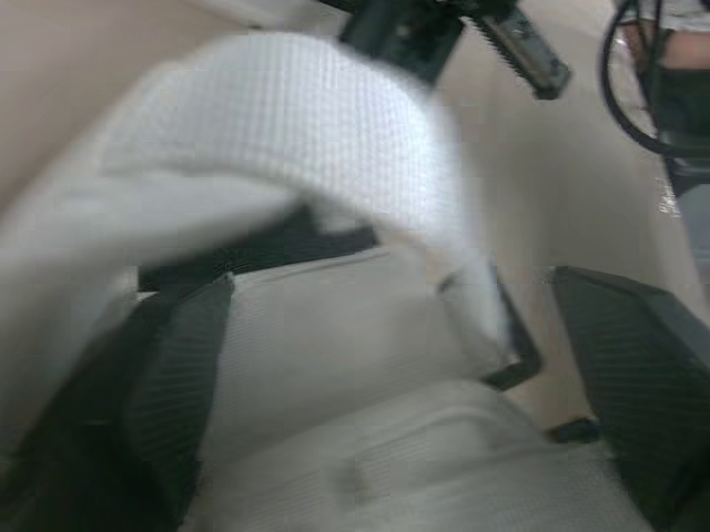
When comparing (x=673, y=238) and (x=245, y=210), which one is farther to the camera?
(x=673, y=238)

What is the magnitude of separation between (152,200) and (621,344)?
0.278 feet

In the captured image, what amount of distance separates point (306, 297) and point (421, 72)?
8.5 centimetres

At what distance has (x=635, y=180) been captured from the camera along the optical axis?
269 mm

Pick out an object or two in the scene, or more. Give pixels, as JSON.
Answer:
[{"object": "loose white strap", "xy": [311, 144]}]

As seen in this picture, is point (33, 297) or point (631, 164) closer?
point (33, 297)

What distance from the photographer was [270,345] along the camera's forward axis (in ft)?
0.317

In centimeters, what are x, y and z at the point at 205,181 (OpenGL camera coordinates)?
(-2.6, 1.3, -7.3)

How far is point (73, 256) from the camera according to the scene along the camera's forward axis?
8.6cm

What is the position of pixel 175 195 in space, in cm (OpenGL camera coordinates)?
(-3.2, 1.1, -7.6)

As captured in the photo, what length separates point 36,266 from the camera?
0.277 ft

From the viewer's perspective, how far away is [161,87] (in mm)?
71

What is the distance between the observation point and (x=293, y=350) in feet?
0.315

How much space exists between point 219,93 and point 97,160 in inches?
0.96

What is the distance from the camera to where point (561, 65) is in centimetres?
16.0

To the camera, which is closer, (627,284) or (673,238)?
(627,284)

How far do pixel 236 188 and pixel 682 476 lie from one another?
3.13 inches

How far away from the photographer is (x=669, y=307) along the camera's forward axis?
71mm
